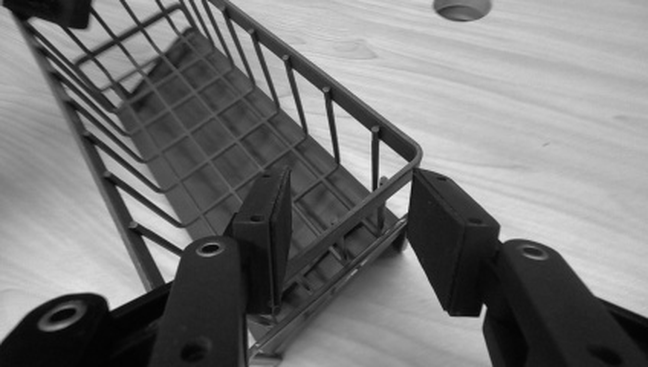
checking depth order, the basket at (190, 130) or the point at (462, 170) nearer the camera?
The point at (462, 170) is the nearer one.
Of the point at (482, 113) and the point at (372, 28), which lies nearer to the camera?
The nearer one is the point at (482, 113).
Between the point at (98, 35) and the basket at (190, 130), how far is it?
Just about 21.2 centimetres.
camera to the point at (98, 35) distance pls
The point at (98, 35) sits about 34.8 centimetres away.
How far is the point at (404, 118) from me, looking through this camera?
It's about 23.6 centimetres away.
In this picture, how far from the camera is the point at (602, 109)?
Around 21.6 centimetres.
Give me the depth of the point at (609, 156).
The point at (609, 156) sits about 20.0 centimetres away.
